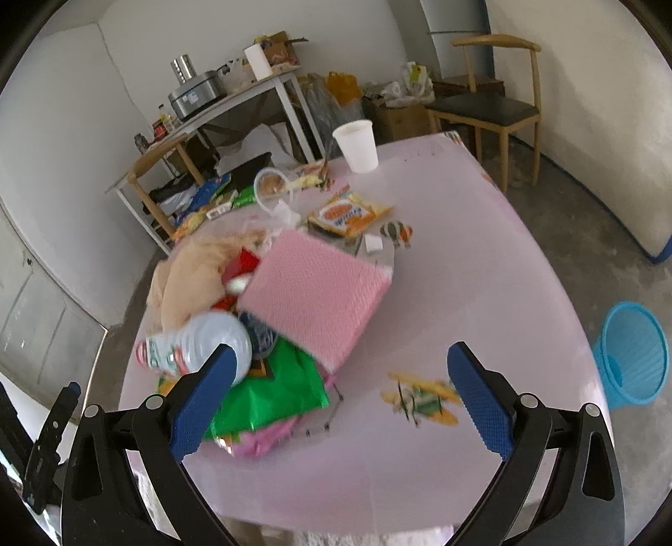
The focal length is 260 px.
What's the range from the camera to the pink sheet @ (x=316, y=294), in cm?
20.1 centimeters or so.
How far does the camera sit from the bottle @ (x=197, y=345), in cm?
Maybe 17.4 centimeters.
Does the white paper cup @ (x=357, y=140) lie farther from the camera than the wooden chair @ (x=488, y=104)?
no
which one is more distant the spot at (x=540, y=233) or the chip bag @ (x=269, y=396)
Looks like the spot at (x=540, y=233).
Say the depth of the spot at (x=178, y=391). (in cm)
That's 6.9 centimeters.
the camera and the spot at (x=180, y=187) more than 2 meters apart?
no
